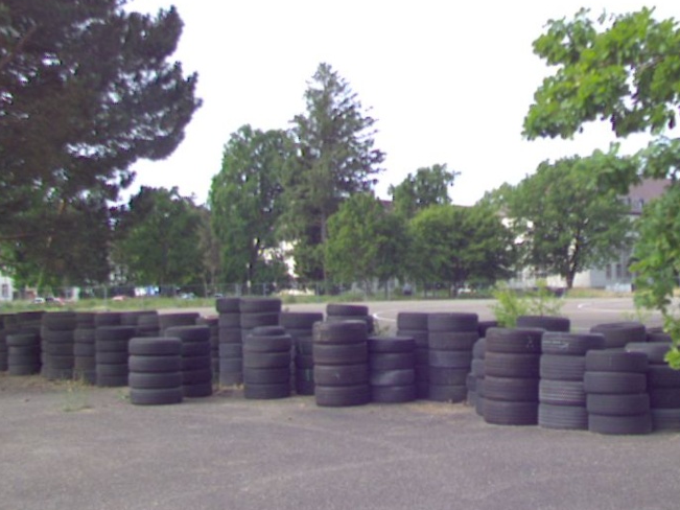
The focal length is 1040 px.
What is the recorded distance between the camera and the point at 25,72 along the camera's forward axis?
79.6 ft

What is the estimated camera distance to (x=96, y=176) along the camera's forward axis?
2102cm

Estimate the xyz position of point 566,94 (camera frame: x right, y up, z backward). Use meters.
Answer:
(1.30, 0.90, -5.93)

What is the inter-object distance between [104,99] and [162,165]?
115 inches

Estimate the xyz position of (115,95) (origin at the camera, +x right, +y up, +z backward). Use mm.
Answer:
(-4390, 3050, -21074)

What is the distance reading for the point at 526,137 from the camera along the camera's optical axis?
5.72 metres

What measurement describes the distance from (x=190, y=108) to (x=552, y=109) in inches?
696

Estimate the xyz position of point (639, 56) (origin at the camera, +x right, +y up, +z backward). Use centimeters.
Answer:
(166, 106, -569)

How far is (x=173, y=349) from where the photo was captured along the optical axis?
44.2 ft

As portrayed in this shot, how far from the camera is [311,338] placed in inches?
580

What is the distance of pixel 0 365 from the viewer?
21.2 m

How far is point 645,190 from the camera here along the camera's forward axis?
4232 mm

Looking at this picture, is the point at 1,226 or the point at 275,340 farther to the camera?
the point at 1,226

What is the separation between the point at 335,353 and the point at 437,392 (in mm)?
1457

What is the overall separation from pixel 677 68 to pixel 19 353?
55.3ft

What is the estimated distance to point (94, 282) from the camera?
76.0 ft

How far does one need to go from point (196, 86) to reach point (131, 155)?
6.87 ft

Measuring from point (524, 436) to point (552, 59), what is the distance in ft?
17.0

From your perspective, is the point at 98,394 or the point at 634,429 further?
the point at 98,394

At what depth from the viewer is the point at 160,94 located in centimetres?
2432

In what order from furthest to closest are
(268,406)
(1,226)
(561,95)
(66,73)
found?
(1,226), (66,73), (268,406), (561,95)

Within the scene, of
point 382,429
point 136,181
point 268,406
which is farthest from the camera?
point 136,181
